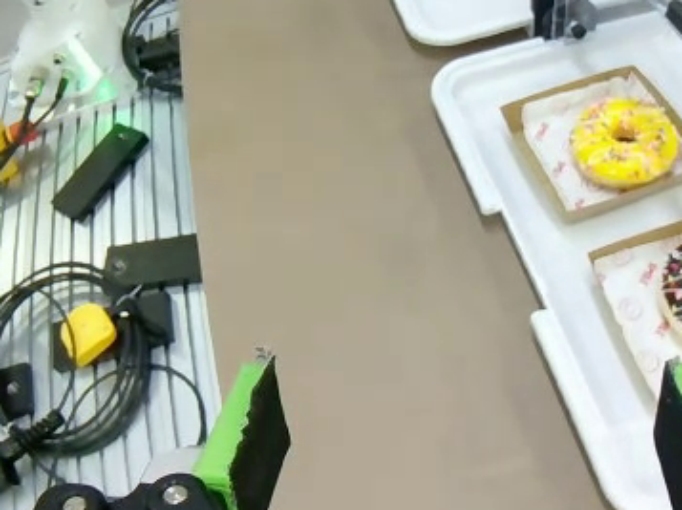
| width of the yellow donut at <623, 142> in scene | 92mm |
